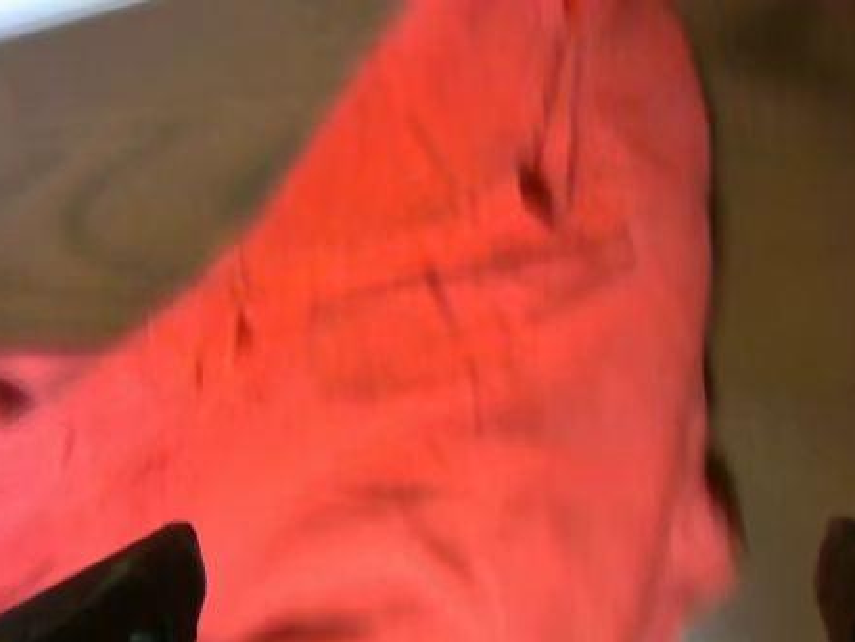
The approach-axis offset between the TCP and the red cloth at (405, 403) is 15.1 cm.
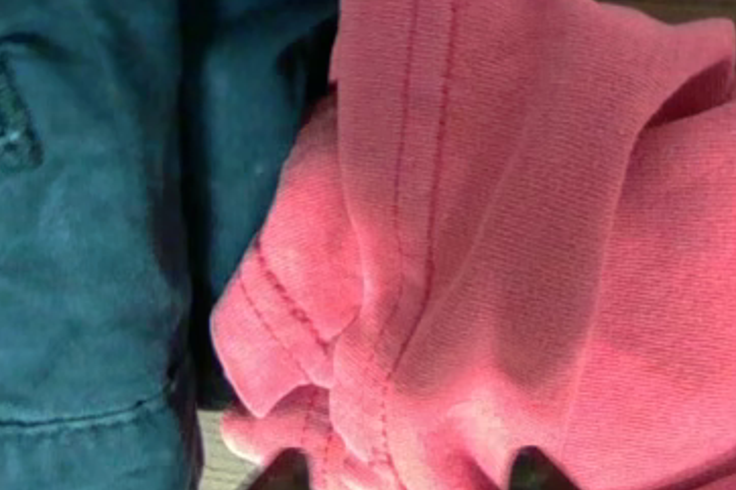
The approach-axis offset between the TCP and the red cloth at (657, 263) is 1.8 cm.
